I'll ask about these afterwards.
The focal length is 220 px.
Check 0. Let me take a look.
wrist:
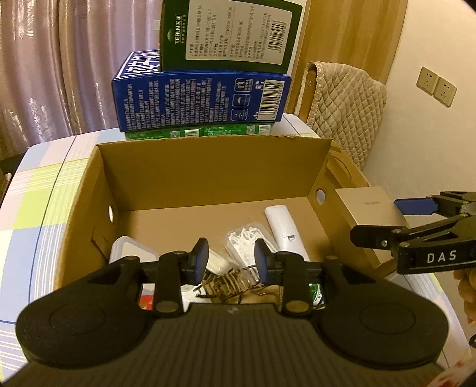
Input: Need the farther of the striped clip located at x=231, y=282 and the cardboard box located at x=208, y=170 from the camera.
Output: the cardboard box
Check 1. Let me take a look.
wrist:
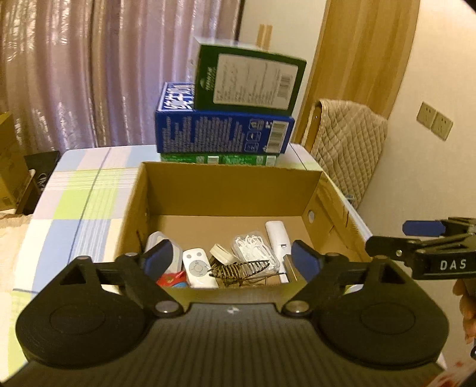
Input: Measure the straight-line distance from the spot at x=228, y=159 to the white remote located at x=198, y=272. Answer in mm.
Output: 244 millimeters
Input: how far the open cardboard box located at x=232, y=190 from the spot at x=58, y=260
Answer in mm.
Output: 363 millimeters
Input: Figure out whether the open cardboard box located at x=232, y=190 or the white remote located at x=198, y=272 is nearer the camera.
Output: the white remote
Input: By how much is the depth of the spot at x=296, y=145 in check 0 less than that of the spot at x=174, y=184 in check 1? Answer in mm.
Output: 81 millimeters
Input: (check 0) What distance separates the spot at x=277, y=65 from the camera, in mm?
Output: 311 millimeters
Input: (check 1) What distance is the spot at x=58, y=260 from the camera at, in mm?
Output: 301 millimeters
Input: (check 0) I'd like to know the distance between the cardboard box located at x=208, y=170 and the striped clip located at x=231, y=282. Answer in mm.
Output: 149 millimeters
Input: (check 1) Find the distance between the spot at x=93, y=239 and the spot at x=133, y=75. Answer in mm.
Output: 1151 millimeters
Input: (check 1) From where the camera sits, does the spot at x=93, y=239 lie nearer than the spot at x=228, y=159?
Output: yes
